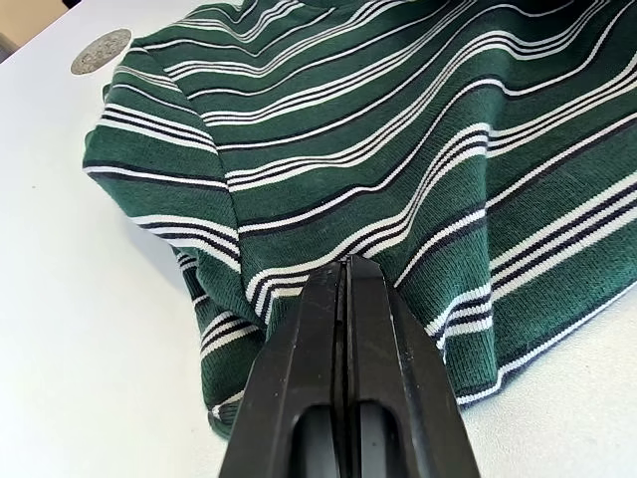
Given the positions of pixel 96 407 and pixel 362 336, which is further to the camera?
pixel 96 407

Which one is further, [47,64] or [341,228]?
[47,64]

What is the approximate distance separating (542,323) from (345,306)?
59 mm

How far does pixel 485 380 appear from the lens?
8.2 centimetres

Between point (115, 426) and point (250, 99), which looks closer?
point (115, 426)

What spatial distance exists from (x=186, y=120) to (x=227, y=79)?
0.156ft

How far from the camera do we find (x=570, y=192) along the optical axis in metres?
0.091

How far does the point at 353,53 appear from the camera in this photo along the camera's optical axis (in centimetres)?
16.2

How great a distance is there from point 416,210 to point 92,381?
0.148m

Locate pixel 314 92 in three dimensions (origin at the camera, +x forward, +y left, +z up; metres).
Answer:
(0.154, 0.007, 0.083)

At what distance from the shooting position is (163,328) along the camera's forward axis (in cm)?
13.1

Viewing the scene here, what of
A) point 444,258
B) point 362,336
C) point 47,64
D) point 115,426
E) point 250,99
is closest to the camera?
point 362,336

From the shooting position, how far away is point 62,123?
0.220m

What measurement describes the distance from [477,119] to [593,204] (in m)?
0.046

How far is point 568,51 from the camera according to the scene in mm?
121

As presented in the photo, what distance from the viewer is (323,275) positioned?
87mm

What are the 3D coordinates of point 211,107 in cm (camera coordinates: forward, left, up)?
(15.4, 6.0, 7.6)

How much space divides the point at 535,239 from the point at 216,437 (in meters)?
0.124

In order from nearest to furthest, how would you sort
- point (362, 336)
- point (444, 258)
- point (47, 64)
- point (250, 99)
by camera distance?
1. point (362, 336)
2. point (444, 258)
3. point (250, 99)
4. point (47, 64)

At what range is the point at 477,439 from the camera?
0.088m

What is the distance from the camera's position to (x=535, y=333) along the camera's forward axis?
8.6cm

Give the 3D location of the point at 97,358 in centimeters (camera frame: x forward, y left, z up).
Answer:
(13.1, 10.0, -4.5)

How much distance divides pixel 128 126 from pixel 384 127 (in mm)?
108
